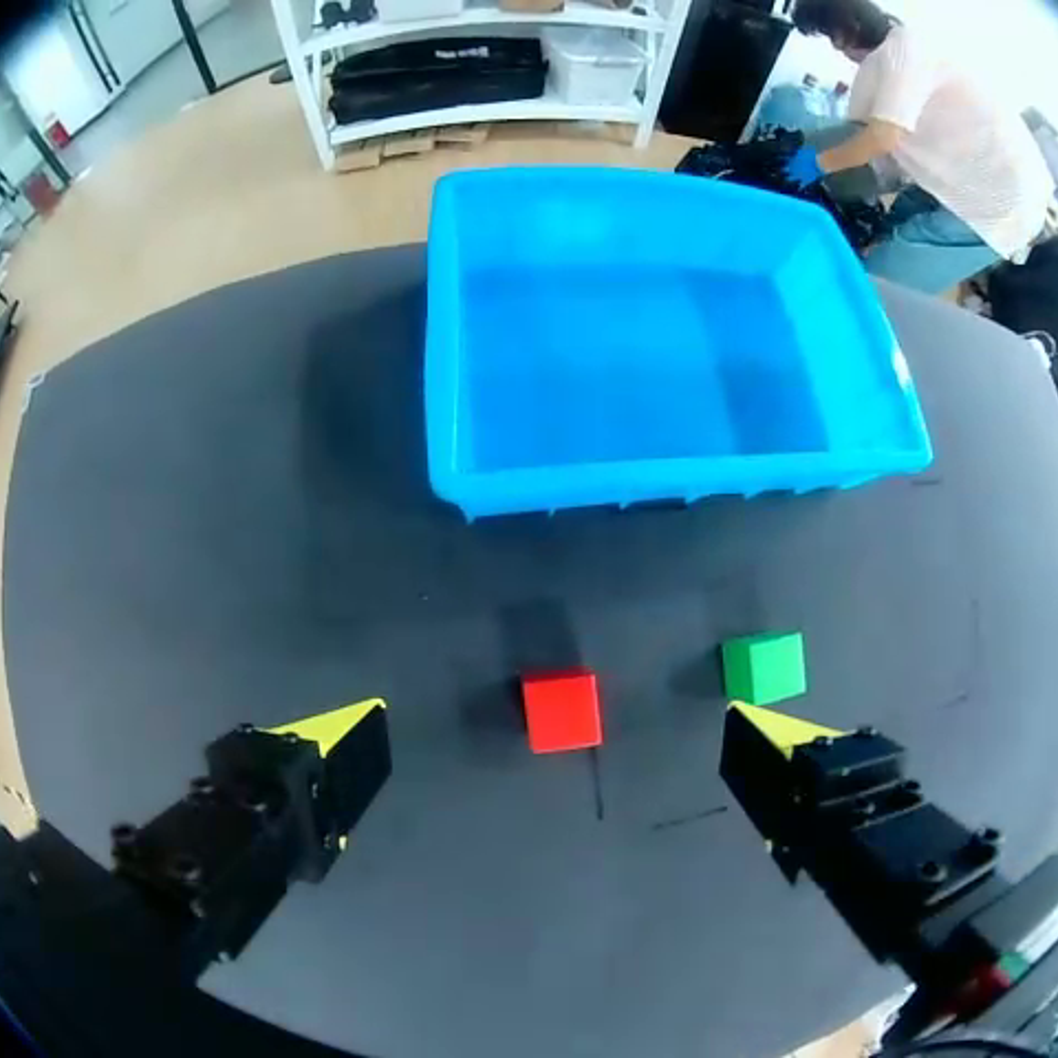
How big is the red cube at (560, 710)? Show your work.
Real span ≈ 2.9 cm
Opposite edges: (525, 715), (597, 706)
Apparent span = √((597 − 525)² + (715 − 706)²) = 73 px
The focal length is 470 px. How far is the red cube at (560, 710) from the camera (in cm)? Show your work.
Depth = focal length × real span ÷ apparent span = 470 × 2.9 ÷ 73 = 18.7 cm
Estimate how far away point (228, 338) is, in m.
0.22
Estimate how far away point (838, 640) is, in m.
0.22
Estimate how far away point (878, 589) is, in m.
0.23
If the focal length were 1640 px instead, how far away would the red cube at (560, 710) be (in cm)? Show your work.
Depth = focal length × real span ÷ apparent span = 1640 × 2.9 ÷ 73 = 65.2 cm
